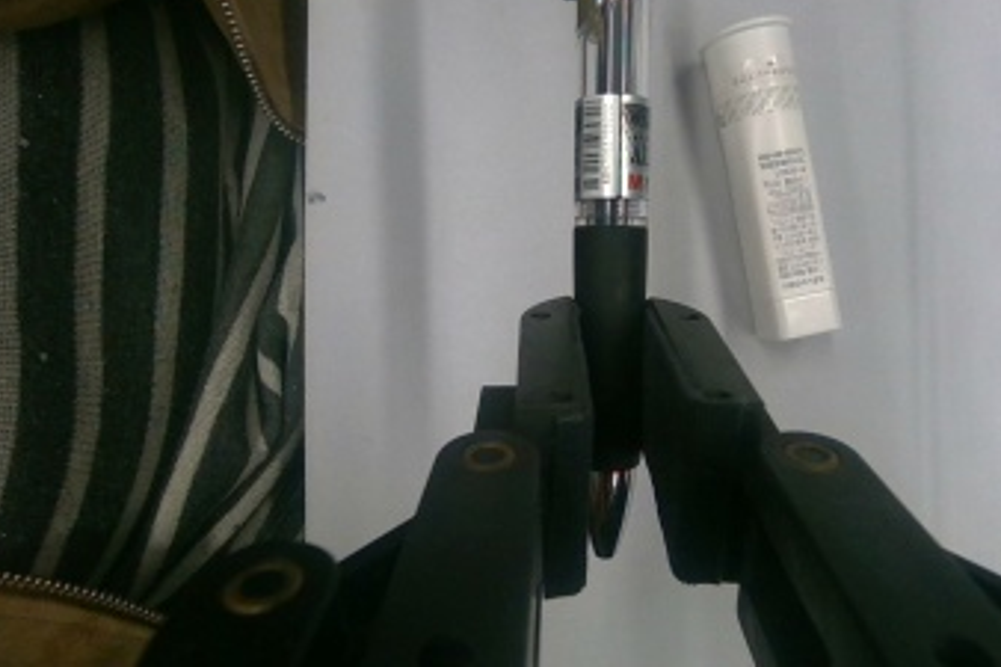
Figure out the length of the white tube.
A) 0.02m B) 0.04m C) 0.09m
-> C
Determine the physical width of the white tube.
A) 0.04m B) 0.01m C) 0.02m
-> C
